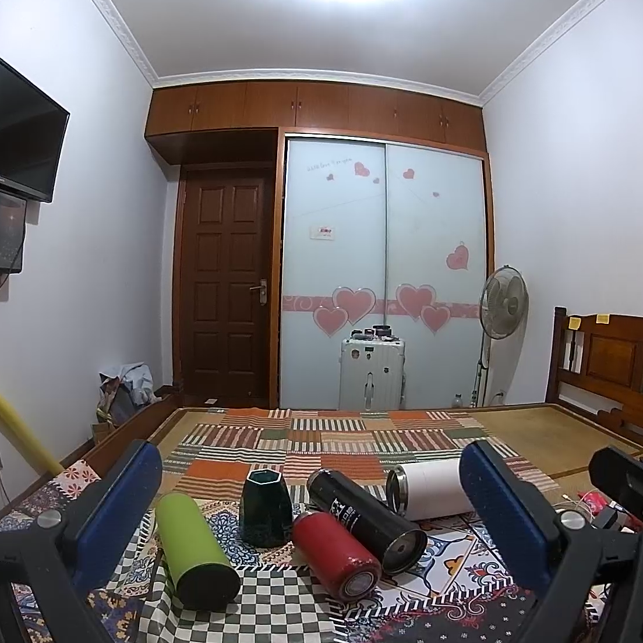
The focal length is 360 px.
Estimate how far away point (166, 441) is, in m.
1.160
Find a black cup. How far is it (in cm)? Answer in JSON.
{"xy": [365, 518], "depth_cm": 38.2}
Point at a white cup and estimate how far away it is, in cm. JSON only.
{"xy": [430, 491], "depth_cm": 42.9}
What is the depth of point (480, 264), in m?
2.379
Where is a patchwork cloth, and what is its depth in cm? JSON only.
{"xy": [251, 629], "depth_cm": 25.4}
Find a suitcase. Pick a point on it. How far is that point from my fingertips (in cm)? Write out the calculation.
Where the fingertips would meet: pixel (310, 433), depth ≈ 13.1 cm
Suitcase: pixel (371, 373), depth ≈ 204.0 cm
Ahead = object depth - fingertip depth = 204.0 - 13.1 = 190.9 cm
Right of the fingertips ≈ 35.0 cm
Down from the fingertips ≈ 15.4 cm
Straight-line distance = √(ahead² + right² + down²) = √(190.9² + 35.0² + 15.4²) = 194.7 cm
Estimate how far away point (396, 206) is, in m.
2.327
